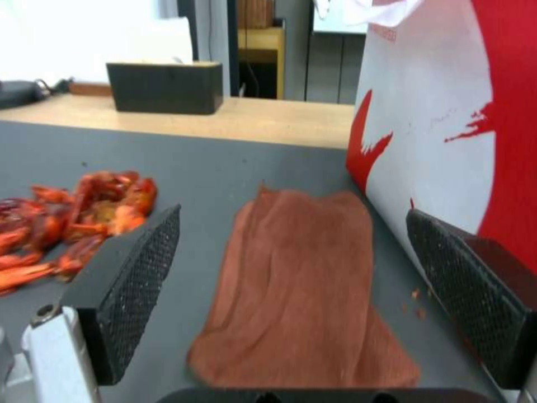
The small rust-red soft towel or the black tissue box, farther from camera?
A: the black tissue box B: the small rust-red soft towel
Answer:
A
What length does the black tissue box have?
A: 0.24 m B: 0.14 m
Answer:
A
Can you measure the black tissue box at pixel (x=144, y=87) to the small rust-red soft towel at pixel (x=293, y=322)?
A: 0.56 m B: 0.37 m
Answer:
A
